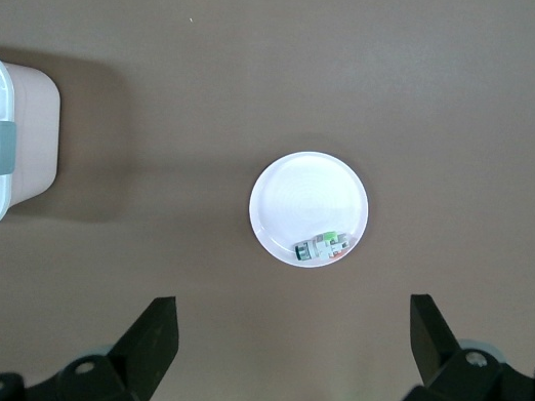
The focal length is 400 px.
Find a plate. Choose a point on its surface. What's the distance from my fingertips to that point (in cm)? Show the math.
Where the fingertips would meet: pixel (293, 304), depth ~ 16.4 cm
Plate: pixel (307, 196), depth ~ 62.8 cm
Ahead = object depth - fingertip depth = 62.8 - 16.4 = 46.4 cm
Right of the fingertips ~ -0.8 cm
Down from the fingertips ~ -0.2 cm
Distance = sqrt(ahead**2 + right**2 + down**2) = sqrt(46.4**2 + (-0.8)**2 + (-0.2)**2) = 46.4 cm
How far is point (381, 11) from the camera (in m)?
0.595
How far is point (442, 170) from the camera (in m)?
0.627
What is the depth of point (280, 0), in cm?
59.4
